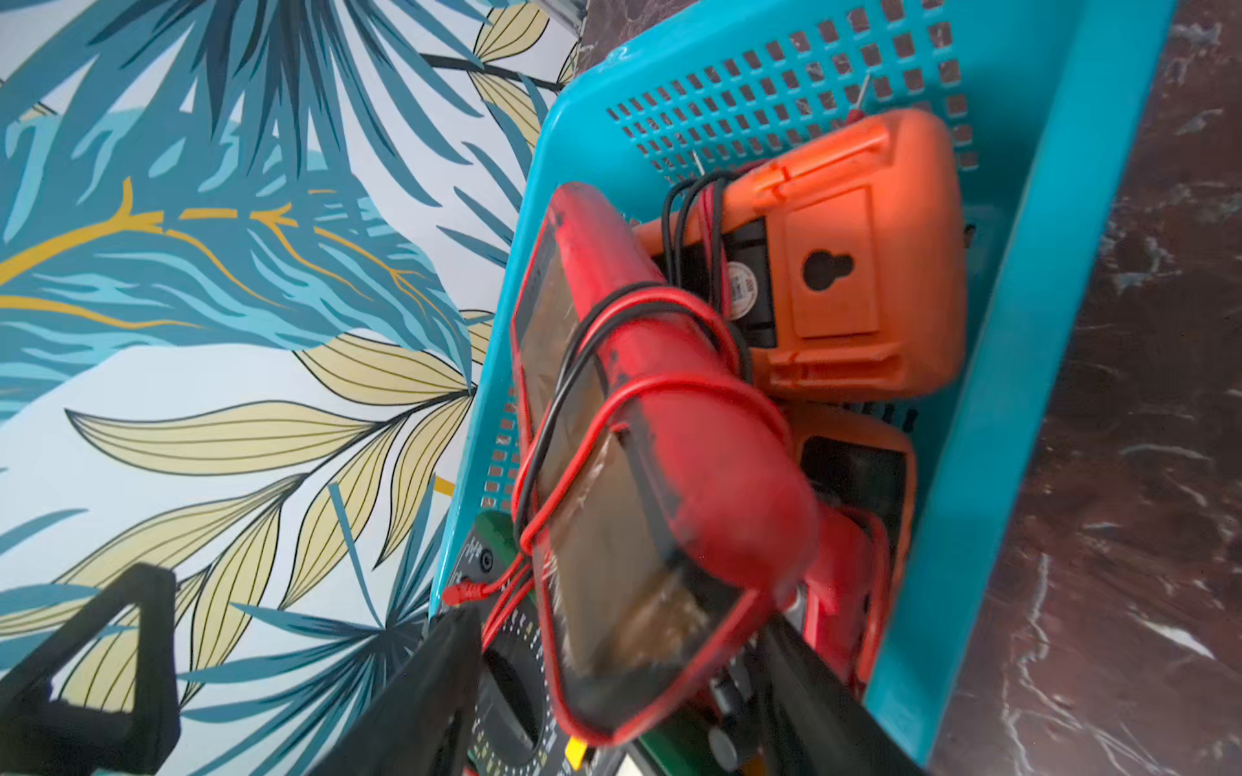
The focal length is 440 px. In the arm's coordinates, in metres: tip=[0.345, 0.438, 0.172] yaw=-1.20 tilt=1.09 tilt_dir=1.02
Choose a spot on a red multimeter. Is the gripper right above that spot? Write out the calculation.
Red multimeter: at (660, 436)
Spot straight below the gripper: (613, 631)
Error right in the picture ≈ 0.021 m
Error up in the picture ≈ 0.036 m
Picture right, in the arm's axes = (cos(yaw), sin(yaw)) = (cos(-1.20), sin(-1.20)) = (0.362, -0.932)
Picture up, in the arm's axes = (-sin(yaw), cos(yaw)) = (0.932, 0.362)
Move = error right × picture right + error up × picture up = 0.021 × (0.362, -0.932) + 0.036 × (0.932, 0.362) = (0.041, -0.007) m
Target = tip + move = (0.345, 0.438) + (0.041, -0.007) = (0.386, 0.431) m
Length of the move = √(0.041² + (-0.007)²) = 0.042 m
Lined up (within 0.02 m)? 0.042 ≥ 0.02, so no
